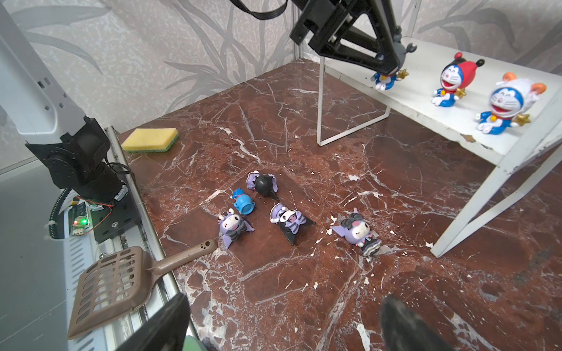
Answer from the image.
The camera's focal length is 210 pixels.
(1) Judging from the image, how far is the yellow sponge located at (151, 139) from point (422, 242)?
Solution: 598 millimetres
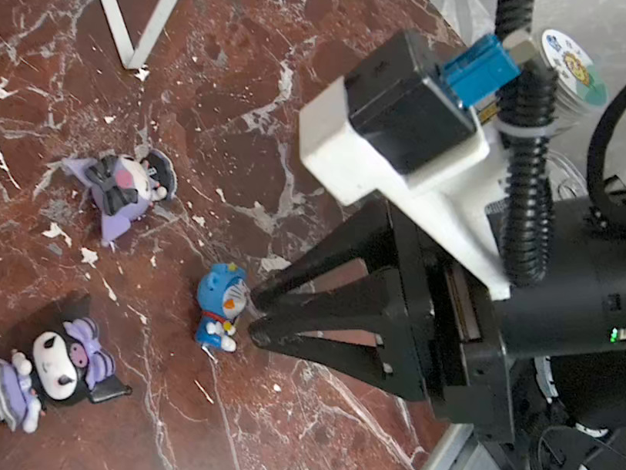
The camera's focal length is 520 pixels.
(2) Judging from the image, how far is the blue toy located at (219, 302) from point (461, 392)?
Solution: 133 millimetres
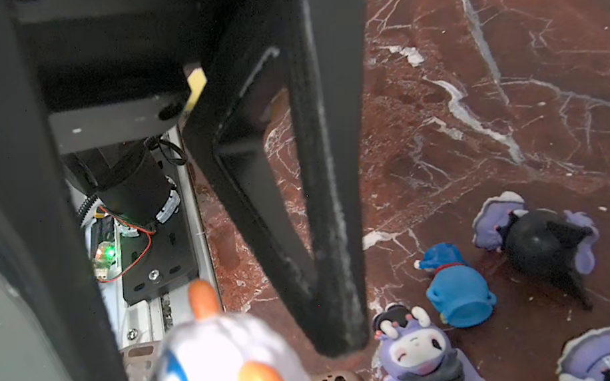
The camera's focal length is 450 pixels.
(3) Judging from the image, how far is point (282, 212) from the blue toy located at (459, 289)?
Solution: 189 millimetres
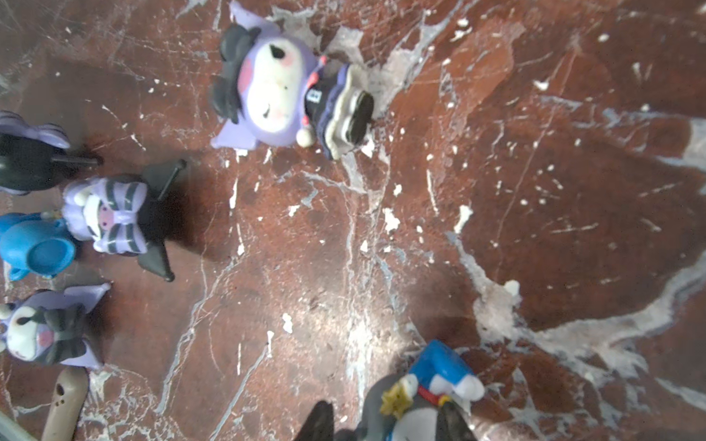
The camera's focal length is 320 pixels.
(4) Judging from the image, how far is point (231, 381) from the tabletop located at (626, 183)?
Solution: 186 millimetres
